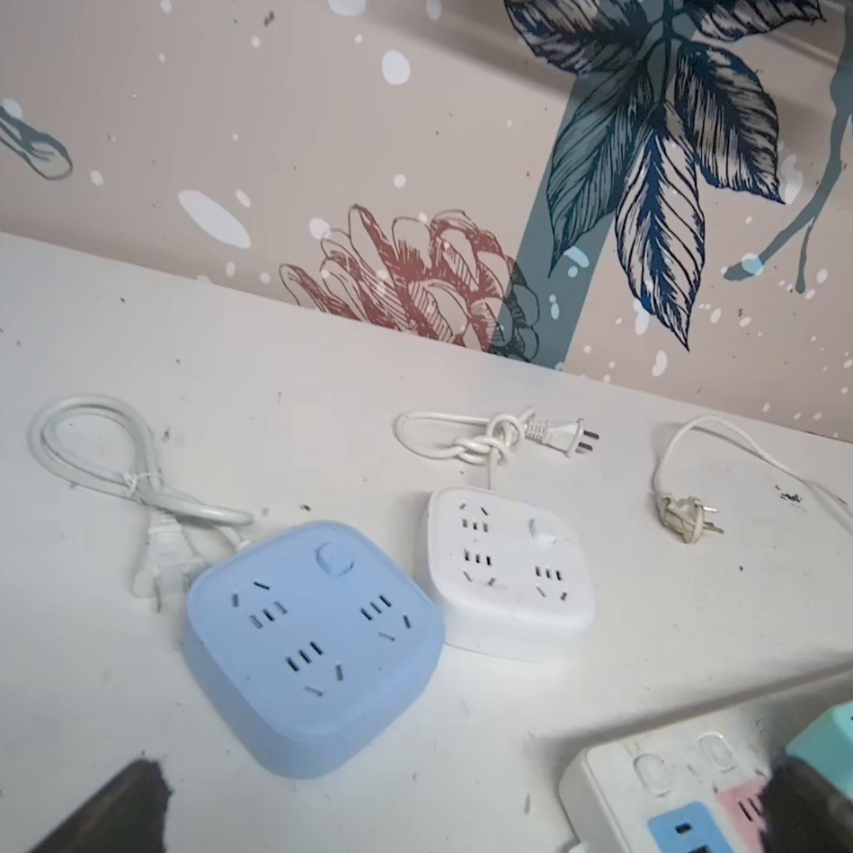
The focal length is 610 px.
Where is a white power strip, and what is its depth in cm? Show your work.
Position in the image: (503, 576)
Endpoints: (419, 561), (592, 590)
Size in pixels = √((592 - 419)² + (590 - 561)²) = 175 px
Physical size ≈ 10.0 cm
Distance = focal length · physical size / size in pixels = 610 · 10.0 / 175 = 34.9 cm
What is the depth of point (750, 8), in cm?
51.8
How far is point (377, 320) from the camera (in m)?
0.610
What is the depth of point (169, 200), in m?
0.526
